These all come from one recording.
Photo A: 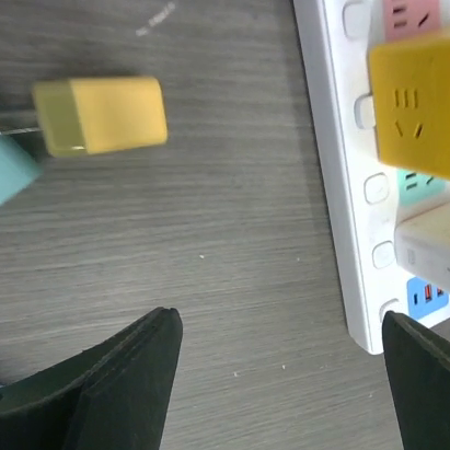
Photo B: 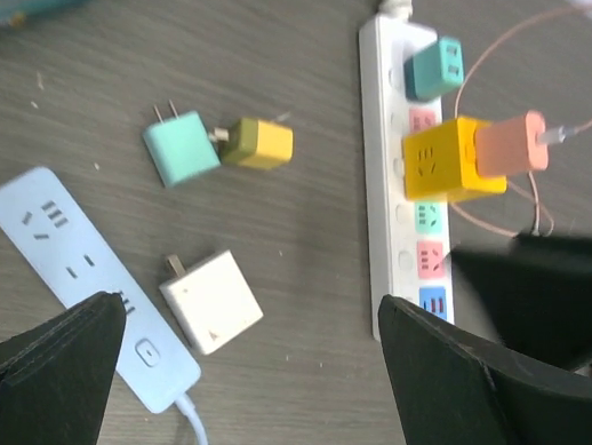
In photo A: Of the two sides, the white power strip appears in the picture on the right.
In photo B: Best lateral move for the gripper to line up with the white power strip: left.
